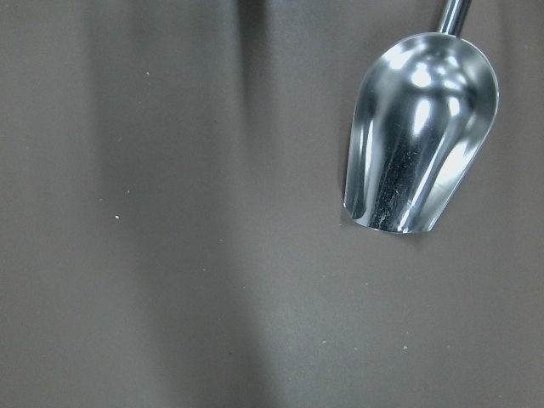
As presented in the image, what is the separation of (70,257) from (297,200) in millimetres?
194

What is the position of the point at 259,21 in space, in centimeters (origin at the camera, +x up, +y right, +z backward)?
(14.3, -1.1, -30.9)

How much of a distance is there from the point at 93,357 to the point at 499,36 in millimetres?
423

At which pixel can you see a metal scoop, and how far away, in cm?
(417,137), 28.4 cm

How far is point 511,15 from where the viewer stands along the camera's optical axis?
306 mm

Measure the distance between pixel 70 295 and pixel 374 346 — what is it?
258 mm

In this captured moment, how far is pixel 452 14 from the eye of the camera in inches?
10.50

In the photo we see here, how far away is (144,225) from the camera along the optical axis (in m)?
0.324

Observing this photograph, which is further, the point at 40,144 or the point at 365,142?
the point at 40,144

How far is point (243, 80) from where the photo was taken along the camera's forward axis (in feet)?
1.027

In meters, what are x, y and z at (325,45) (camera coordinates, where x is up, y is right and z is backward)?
(0.124, 0.042, -0.310)

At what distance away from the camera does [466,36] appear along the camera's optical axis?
308 millimetres

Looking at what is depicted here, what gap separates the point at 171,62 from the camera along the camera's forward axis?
1.026ft

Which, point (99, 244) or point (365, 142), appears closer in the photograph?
point (365, 142)

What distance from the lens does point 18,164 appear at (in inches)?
12.65

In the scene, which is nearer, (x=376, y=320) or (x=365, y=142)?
(x=365, y=142)

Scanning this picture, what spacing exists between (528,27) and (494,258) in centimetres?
18.5

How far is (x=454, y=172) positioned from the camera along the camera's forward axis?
28.9cm
